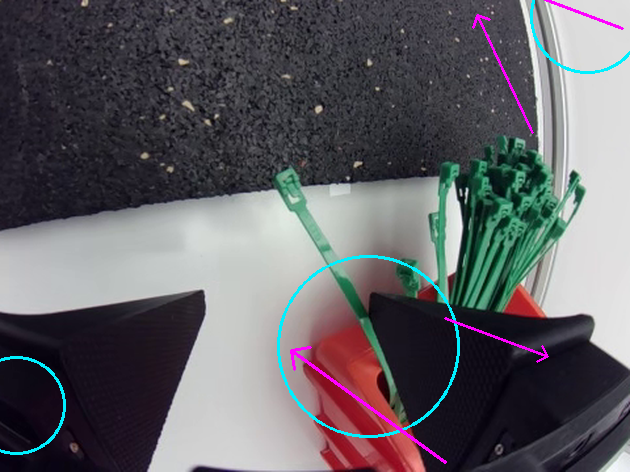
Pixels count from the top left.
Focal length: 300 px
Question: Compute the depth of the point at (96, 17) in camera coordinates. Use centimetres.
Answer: approx. 7.6 cm

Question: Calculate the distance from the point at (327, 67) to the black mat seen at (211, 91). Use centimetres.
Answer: approx. 6.2 cm

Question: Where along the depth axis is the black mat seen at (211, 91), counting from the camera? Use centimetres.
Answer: approx. 11.5 cm

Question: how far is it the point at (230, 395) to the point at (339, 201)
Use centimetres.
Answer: approx. 14.8 cm

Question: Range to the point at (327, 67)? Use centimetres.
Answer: approx. 13.8 cm

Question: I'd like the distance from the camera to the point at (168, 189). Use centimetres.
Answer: approx. 11.8 cm

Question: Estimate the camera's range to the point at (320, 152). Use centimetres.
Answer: approx. 14.9 cm

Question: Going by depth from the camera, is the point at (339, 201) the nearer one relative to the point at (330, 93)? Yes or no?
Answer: no

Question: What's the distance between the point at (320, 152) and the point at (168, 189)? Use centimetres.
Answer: approx. 7.7 cm

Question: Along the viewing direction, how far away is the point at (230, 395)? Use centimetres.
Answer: approx. 17.7 cm

